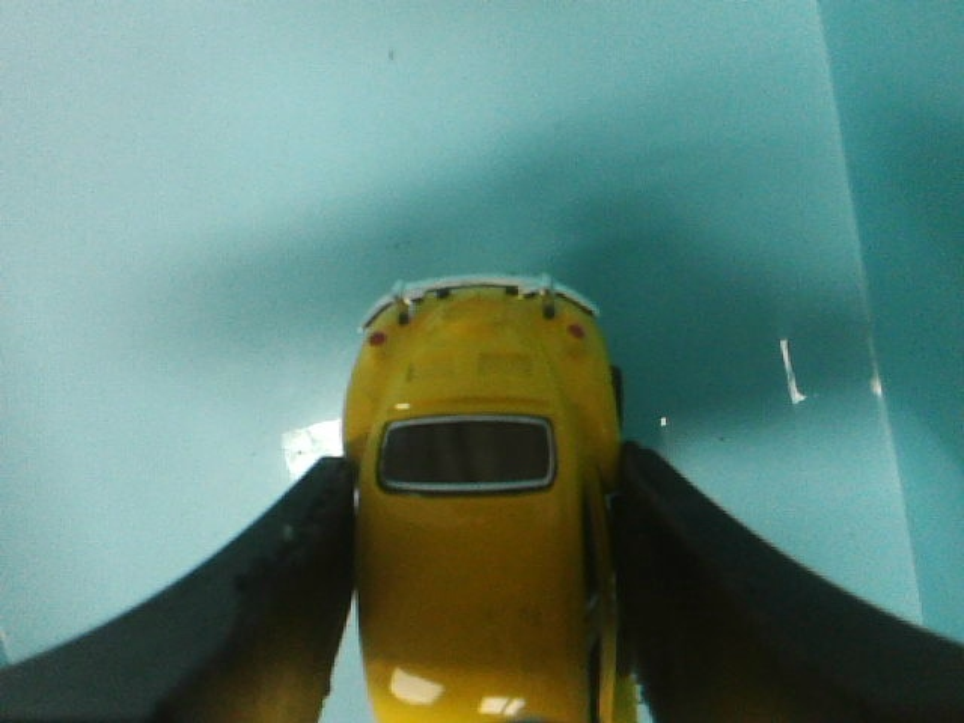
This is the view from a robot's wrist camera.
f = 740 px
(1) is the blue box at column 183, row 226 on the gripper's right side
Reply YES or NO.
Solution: NO.
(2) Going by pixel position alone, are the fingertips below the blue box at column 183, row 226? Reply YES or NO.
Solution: YES.
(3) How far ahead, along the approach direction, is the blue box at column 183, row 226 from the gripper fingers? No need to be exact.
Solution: 7 cm.
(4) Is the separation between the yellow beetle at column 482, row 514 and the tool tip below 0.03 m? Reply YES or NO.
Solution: YES.
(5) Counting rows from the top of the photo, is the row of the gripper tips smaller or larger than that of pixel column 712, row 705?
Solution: Smaller.
